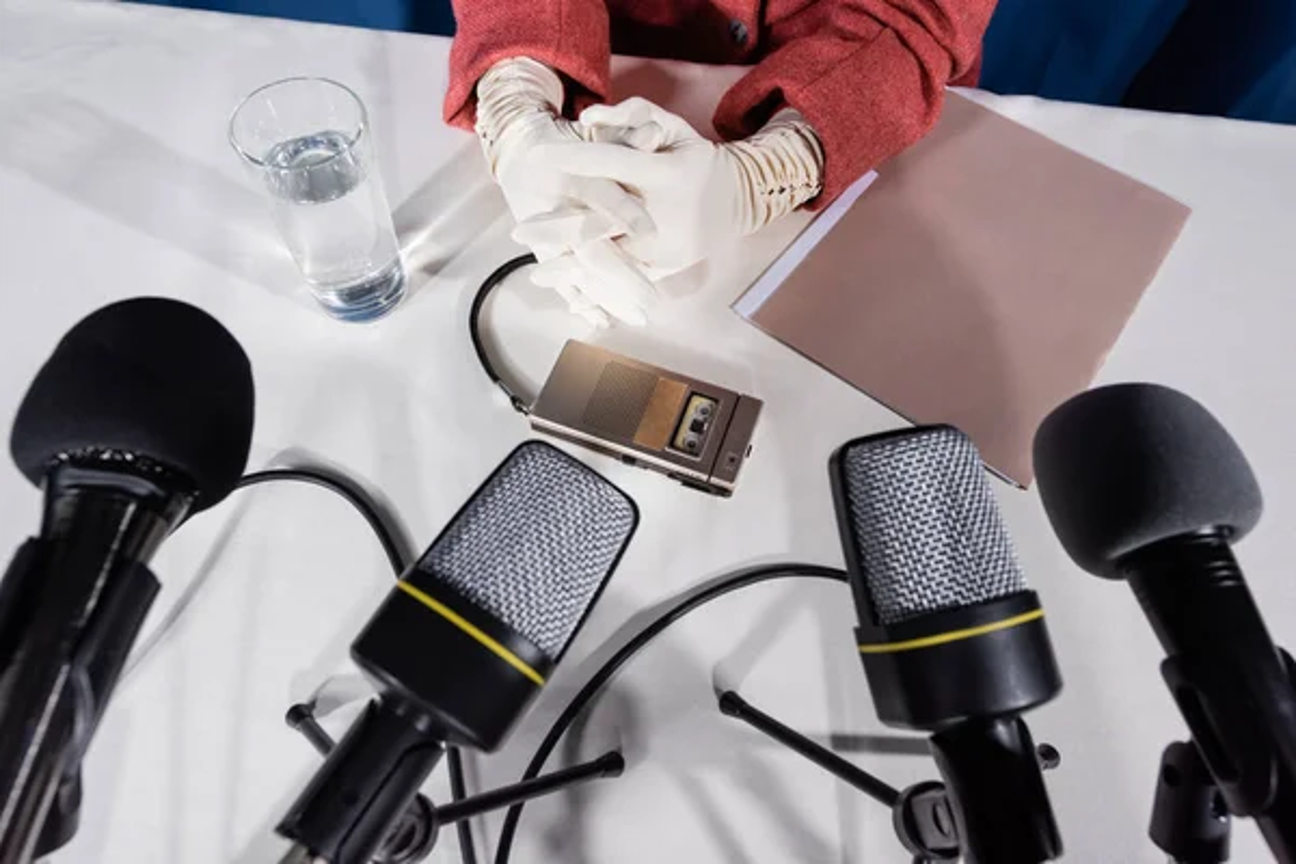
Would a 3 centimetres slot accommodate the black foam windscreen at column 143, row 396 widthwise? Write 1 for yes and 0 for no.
0
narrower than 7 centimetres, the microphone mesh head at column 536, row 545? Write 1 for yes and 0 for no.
1
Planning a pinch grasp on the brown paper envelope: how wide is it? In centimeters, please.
Approx. 20.9 centimetres
